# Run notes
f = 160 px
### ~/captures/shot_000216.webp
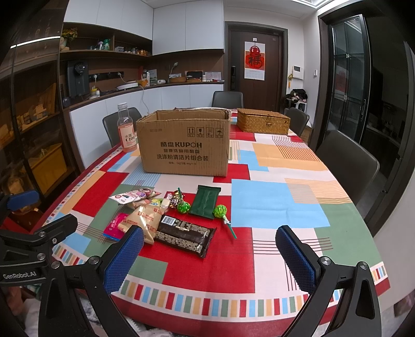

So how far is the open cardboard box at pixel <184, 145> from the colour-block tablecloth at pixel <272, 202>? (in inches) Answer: 9.4
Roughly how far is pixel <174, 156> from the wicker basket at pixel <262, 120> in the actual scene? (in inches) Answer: 19.7
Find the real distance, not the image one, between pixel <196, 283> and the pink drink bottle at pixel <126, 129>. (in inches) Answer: 21.3
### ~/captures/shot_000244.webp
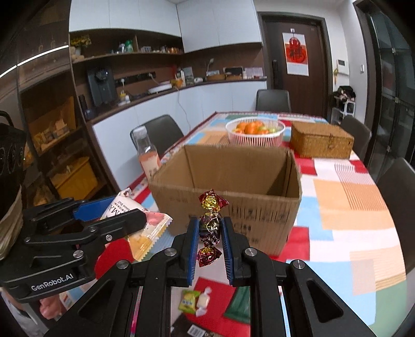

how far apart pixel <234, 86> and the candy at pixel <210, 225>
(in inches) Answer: 79.2
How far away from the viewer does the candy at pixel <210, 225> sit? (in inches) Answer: 4.4
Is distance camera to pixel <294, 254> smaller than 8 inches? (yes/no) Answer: No.
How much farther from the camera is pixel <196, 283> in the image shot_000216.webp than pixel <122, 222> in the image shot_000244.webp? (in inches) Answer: 3.6
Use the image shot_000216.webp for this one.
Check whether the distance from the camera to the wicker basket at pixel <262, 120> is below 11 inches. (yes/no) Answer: No.
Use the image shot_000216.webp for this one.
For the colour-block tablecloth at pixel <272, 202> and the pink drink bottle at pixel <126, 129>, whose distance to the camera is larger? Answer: pink drink bottle
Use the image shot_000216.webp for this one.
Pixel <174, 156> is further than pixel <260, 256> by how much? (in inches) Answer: 6.4
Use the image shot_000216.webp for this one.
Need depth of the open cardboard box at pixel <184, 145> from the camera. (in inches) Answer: 14.4
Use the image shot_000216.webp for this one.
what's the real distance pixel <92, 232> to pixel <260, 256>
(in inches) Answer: 12.7
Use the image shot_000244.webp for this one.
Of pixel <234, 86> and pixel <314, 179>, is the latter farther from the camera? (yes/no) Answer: No.
